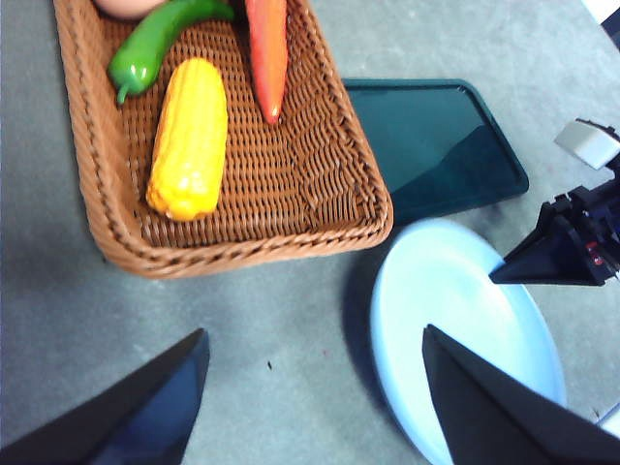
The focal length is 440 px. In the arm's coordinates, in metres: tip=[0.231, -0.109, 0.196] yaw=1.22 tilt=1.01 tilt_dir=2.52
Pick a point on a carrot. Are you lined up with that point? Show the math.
Carrot: pixel (268, 49)
Going straight down, the gripper lands at: (202, 440)
Error right in the picture ≈ 0.003 m
Error up in the picture ≈ 0.290 m
Picture right, in the arm's axes = (cos(yaw), sin(yaw)) = (cos(1.22), sin(1.22)) = (0.344, 0.939)
Picture up, in the arm's axes = (-sin(yaw), cos(yaw)) = (-0.939, 0.344)
Move = error right * picture right + error up * picture up = 0.003 * (0.344, 0.939) + 0.290 * (-0.939, 0.344) = (-0.271, 0.103) m
Goal = tip + move = (0.231, -0.109) + (-0.271, 0.103) = (-0.040, -0.006) m
Length of the move = sqrt((-0.271)^2 + 0.103^2) = 0.290 m
Lined up (within 0.02 m)? 0.290 >= 0.02, so no
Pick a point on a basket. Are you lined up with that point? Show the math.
Basket: pixel (339, 185)
Going straight down, the gripper lands at: (202, 440)
Error right in the picture ≈ 0.071 m
Error up in the picture ≈ 0.177 m
Picture right, in the arm's axes = (cos(yaw), sin(yaw)) = (cos(1.22), sin(1.22)) = (0.344, 0.939)
Picture up, in the arm's axes = (-sin(yaw), cos(yaw)) = (-0.939, 0.344)
Move = error right * picture right + error up * picture up = 0.071 * (0.344, 0.939) + 0.177 * (-0.939, 0.344) = (-0.142, 0.128) m
Goal = tip + move = (0.231, -0.109) + (-0.142, 0.128) = (0.089, 0.019) m
Length of the move = sqrt((-0.142)^2 + 0.128^2) = 0.191 m
Lined up (within 0.02 m)? 0.191 >= 0.02, so no
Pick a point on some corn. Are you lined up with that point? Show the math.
Corn: pixel (189, 136)
Going straight down, the gripper lands at: (202, 440)
Error right in the picture ≈ -0.045 m
Error up in the picture ≈ 0.166 m
Picture right, in the arm's axes = (cos(yaw), sin(yaw)) = (cos(1.22), sin(1.22)) = (0.344, 0.939)
Picture up, in the arm's axes = (-sin(yaw), cos(yaw)) = (-0.939, 0.344)
Move = error right * picture right + error up * picture up = -0.045 * (0.344, 0.939) + 0.166 * (-0.939, 0.344) = (-0.171, 0.015) m
Goal = tip + move = (0.231, -0.109) + (-0.171, 0.015) = (0.060, -0.094) m
Length of the move = sqrt((-0.171)^2 + 0.015^2) = 0.172 m
Lined up (within 0.02 m)? 0.172 >= 0.02, so no
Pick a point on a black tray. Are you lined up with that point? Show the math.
Black tray: pixel (426, 136)
Going straight down, the gripper lands at: (202, 440)
Error right in the picture ≈ 0.197 m
Error up in the picture ≈ 0.312 m
Picture right, in the arm's axes = (cos(yaw), sin(yaw)) = (cos(1.22), sin(1.22)) = (0.344, 0.939)
Picture up, in the arm's axes = (-sin(yaw), cos(yaw)) = (-0.939, 0.344)
Move = error right * picture right + error up * picture up = 0.197 * (0.344, 0.939) + 0.312 * (-0.939, 0.344) = (-0.225, 0.292) m
Goal = tip + move = (0.231, -0.109) + (-0.225, 0.292) = (0.006, 0.183) m
Length of the move = sqrt((-0.225)^2 + 0.292^2) = 0.369 m
Lined up (within 0.02 m)? 0.369 >= 0.02, so no
